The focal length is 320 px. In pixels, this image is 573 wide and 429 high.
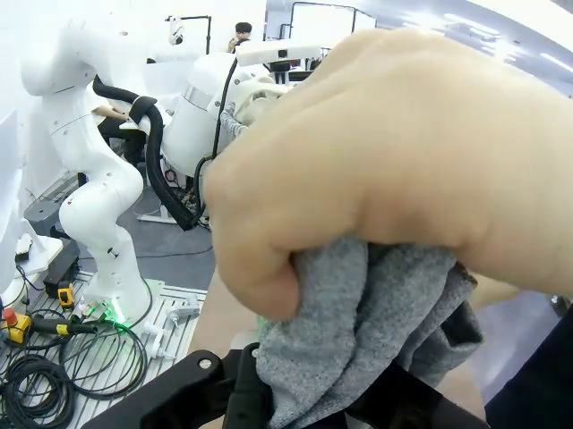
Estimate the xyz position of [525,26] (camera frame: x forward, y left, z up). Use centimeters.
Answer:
(326.9, -365.0, 301.1)

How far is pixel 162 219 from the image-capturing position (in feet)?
9.066

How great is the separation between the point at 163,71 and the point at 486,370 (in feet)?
9.763

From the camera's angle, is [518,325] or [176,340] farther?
[518,325]

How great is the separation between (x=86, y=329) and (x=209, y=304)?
1.072 ft

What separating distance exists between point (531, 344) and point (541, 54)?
542.6 cm

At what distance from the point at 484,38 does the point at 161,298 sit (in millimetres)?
6403

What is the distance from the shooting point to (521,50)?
13.909ft

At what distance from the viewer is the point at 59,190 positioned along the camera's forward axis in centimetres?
280.6

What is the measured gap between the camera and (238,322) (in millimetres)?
662

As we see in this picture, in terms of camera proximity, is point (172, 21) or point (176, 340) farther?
point (172, 21)

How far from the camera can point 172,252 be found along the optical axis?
238.9cm

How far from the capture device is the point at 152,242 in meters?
2.480

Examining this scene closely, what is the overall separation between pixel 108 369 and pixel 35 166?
2.969m

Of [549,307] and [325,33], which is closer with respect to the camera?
[549,307]

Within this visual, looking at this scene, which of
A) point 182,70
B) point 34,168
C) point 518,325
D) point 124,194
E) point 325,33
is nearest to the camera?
point 124,194

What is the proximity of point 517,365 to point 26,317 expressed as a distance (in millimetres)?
2405

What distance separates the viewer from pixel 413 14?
445.0cm

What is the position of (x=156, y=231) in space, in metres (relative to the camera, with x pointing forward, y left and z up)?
(2.612, 1.112, -0.067)

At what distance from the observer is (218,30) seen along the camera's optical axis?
10.920ft

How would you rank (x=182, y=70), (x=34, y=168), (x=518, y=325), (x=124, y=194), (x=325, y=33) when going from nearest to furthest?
1. (x=124, y=194)
2. (x=518, y=325)
3. (x=182, y=70)
4. (x=34, y=168)
5. (x=325, y=33)

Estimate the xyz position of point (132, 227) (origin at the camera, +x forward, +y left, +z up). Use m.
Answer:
(2.632, 1.350, -0.037)

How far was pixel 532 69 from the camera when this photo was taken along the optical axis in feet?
15.284
